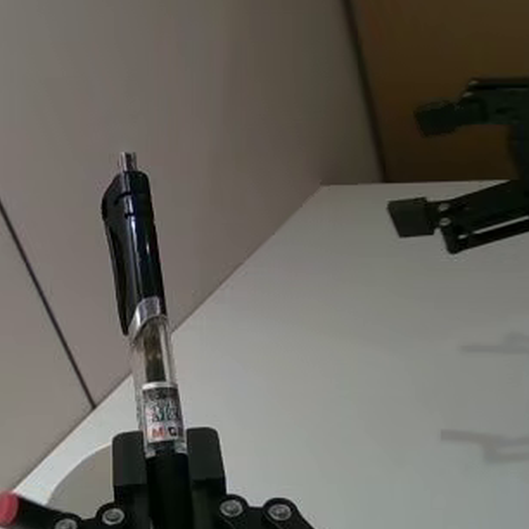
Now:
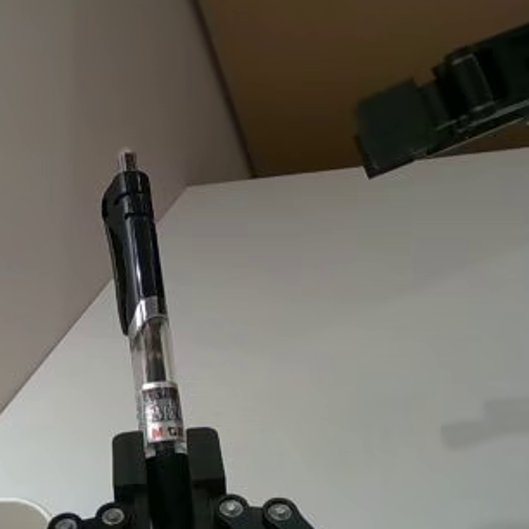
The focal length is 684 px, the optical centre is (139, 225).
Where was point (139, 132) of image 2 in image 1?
[278, 125]
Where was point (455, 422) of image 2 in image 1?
out of view
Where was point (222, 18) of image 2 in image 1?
[369, 20]
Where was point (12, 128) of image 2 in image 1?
[164, 109]
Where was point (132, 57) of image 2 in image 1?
[278, 52]
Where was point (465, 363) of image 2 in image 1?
out of view
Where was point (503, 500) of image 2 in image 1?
out of view
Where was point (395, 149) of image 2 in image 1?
moved
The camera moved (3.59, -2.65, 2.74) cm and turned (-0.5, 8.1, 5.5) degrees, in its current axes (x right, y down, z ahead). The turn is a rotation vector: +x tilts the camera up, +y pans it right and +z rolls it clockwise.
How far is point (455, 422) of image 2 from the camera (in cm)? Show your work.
Match in image 1: out of view, so can't triangulate
Estimated depth ≈ 40.9 cm
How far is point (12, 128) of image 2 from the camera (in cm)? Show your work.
Match in image 1: (164, 109)
Lens distortion: small
Corrected for the turn = (164, 109) rotated by (0.5, -8.1, -5.5) degrees = (55, 105)
Shift in x = 55 − 12 = 43 px
Pixels from centre = 55 − 139 = -84 px
Depth = (focal length × move right − pixels from centre × move ahead) ÷ shift = (684 × 3.59 − (-84) × 2.74) ÷ 43 = (2455.56 − (-230.16)) ÷ 43 = 2685.72 ÷ 43 = 62.5 cm
